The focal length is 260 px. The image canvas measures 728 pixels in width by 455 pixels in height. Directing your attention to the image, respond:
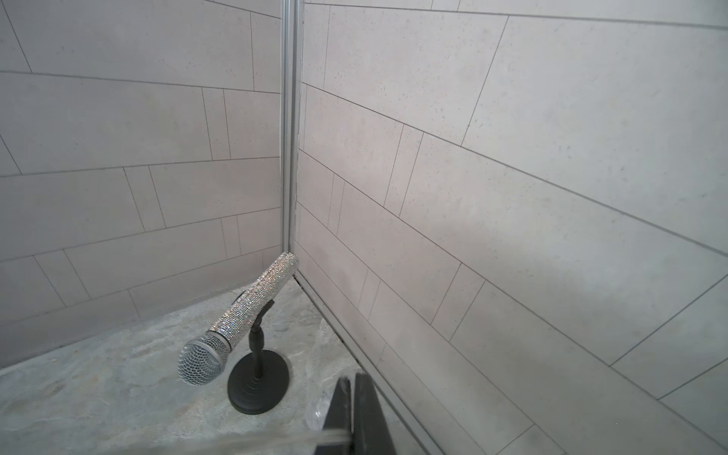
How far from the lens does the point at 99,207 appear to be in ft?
1.544

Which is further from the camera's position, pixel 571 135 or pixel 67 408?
pixel 67 408

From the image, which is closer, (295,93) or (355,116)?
(355,116)

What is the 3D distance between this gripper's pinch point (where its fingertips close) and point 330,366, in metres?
0.506

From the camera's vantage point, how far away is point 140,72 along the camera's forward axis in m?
0.411

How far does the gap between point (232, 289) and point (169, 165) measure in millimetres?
327

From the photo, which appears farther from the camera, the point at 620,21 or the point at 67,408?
the point at 67,408

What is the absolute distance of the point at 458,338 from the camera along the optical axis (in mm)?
387

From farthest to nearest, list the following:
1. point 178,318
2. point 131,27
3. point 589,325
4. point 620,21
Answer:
1. point 178,318
2. point 131,27
3. point 589,325
4. point 620,21

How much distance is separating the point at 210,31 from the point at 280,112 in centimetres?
16.9

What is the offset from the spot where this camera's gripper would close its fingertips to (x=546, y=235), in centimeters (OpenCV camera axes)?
(20.0, -5.6, 16.9)

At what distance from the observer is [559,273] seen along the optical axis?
0.264m

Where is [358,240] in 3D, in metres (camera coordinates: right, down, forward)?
(0.011, 0.001, 0.518)

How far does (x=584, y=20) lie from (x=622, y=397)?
323 millimetres

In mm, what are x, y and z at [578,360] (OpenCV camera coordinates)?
(242, 118, 272)

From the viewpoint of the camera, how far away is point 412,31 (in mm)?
316

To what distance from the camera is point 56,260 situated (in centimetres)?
47.2

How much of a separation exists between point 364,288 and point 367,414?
0.474 metres

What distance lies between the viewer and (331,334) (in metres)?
0.613

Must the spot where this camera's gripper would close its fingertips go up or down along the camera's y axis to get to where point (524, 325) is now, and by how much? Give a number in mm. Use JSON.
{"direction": "down", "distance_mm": 44}

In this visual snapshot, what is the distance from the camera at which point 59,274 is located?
1.597 feet

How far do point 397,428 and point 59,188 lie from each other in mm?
710

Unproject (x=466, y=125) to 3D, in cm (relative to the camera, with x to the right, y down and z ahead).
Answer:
(13.2, -12.6, 29.7)

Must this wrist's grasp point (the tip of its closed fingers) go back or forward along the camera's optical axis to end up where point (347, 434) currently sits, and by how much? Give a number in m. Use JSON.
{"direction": "back", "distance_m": 0.027}

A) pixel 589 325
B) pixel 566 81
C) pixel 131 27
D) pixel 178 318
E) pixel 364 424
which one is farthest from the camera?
pixel 178 318

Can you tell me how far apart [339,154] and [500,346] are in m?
0.394

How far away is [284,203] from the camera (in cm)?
68.9
